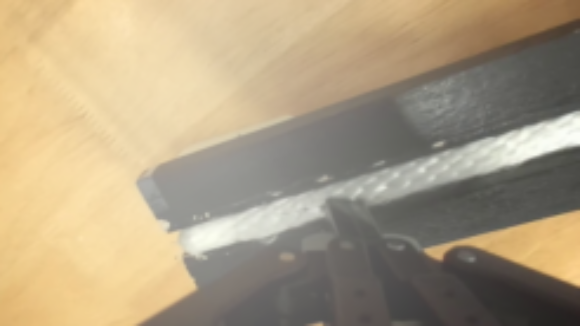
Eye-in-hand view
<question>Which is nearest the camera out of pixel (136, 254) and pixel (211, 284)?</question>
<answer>Pixel (211, 284), by the look of it.</answer>
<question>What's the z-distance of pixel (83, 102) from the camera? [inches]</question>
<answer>Its depth is about 8.6 inches.</answer>
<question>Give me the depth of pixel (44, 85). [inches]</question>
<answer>Pixel (44, 85) sits about 8.5 inches away.</answer>
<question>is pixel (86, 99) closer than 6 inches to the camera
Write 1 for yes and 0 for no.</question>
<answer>0</answer>
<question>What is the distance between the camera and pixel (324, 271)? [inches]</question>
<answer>4.8 inches from the camera.</answer>
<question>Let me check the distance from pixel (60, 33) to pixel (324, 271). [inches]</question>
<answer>~6.9 inches</answer>
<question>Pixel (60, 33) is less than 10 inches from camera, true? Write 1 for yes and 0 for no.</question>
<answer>1</answer>
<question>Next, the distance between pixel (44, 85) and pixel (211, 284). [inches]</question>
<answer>Close to 6.7 inches.</answer>
